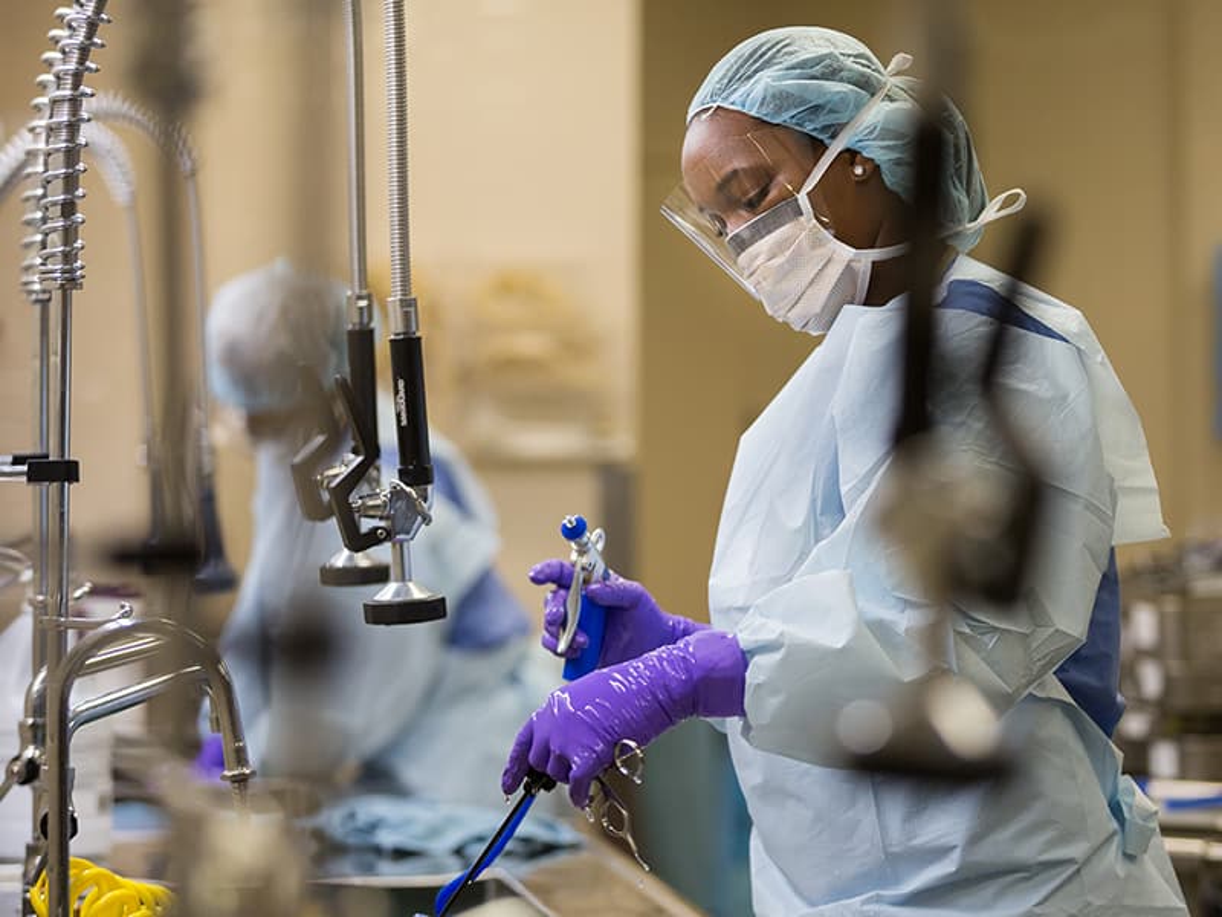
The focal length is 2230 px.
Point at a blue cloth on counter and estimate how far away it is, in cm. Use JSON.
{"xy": [433, 827], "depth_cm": 248.8}
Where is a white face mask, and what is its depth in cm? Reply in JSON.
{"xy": [799, 237], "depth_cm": 176.4}
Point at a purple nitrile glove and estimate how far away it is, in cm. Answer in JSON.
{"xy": [627, 708], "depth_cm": 163.8}
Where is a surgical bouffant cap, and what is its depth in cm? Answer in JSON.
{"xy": [834, 97], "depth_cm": 176.8}
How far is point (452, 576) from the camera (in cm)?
310.1
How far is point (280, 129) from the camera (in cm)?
137.9
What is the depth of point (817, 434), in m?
1.85
